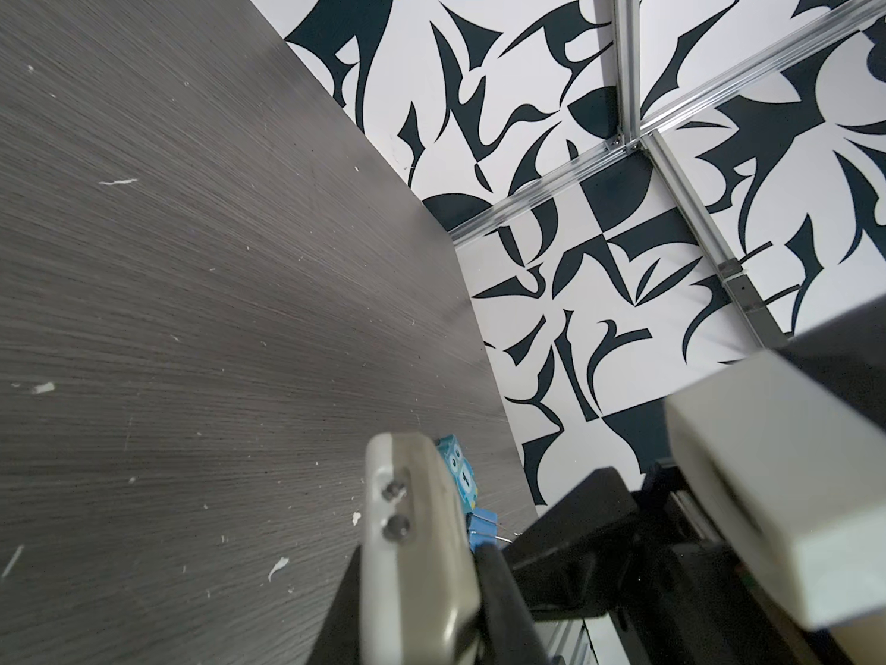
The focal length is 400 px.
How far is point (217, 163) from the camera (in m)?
0.294
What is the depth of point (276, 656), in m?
0.198
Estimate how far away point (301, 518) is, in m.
0.243
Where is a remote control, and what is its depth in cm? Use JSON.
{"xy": [412, 542], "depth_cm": 7.0}
